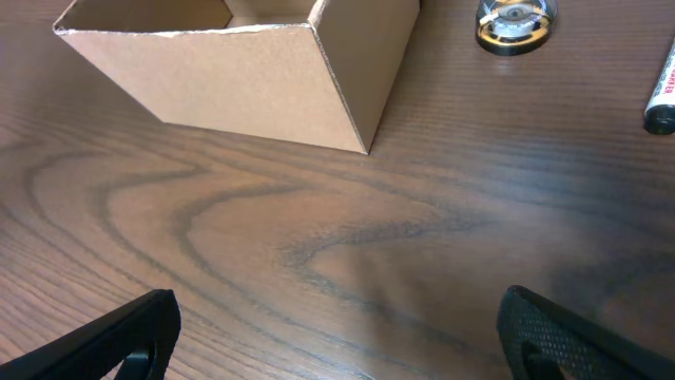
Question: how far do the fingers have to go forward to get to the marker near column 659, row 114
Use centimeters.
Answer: 9.5 centimeters

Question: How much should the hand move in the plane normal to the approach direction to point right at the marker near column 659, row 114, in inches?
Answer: 6.2 inches to the right, 1.4 inches up

